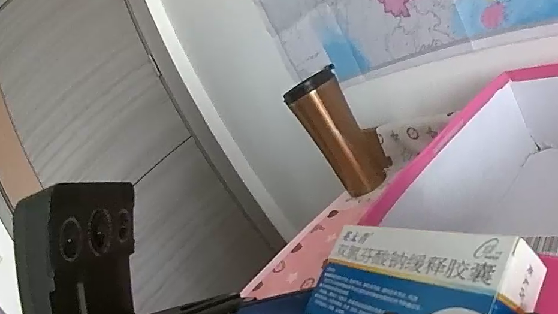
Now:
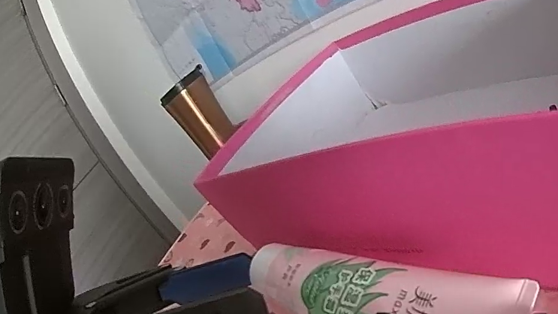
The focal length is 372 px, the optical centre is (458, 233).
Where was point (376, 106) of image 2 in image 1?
[540, 148]
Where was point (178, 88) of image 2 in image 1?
[306, 87]
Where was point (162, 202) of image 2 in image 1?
[255, 186]
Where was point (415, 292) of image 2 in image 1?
out of view
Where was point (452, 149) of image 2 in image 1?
out of view
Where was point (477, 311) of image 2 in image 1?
out of view
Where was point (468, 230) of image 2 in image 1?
out of view
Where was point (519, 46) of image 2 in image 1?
out of view
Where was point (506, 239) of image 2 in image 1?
out of view
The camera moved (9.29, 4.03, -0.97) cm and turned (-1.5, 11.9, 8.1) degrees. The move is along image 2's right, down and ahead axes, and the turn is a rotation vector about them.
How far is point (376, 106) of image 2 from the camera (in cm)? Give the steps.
In image 1: (540, 148)
Lens distortion: too large to triangulate
Depth ≈ 43.2 cm
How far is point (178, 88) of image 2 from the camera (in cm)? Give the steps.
In image 1: (306, 87)
Lens distortion: too large to triangulate
Depth ≈ 39.9 cm
